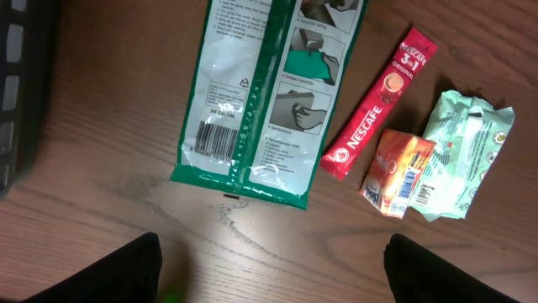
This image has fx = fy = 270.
Ignoring left-right and up-down, how far ahead of the fingers along the tool axis is the red Nescafe stick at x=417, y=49 in millimeters? Roughly is fine.
=> 198 mm
Ignoring left-right and up-down, how far ahead of the fingers along the tool axis is the small orange sachet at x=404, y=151 in millimeters? Roughly is fine.
=> 138 mm
Ignoring left-right and up-down, how far ahead of the fingers along the tool axis is the green packet at x=467, y=129 in millimeters? Roughly is fine.
=> 172 mm
Is the red Nescafe stick on the gripper's right or left side?
=> Right
how far sideways is the green packet at x=467, y=129 from the tool tip
I need it in millimeters. Roughly is fine.
=> 189 mm right
Using the camera on my hand, how far up or down is the red Nescafe stick from where I point in millimeters? Roughly is fine.
=> 47 mm up
Say whether the arm needs to shift left or right to align with the small orange sachet.
=> Right
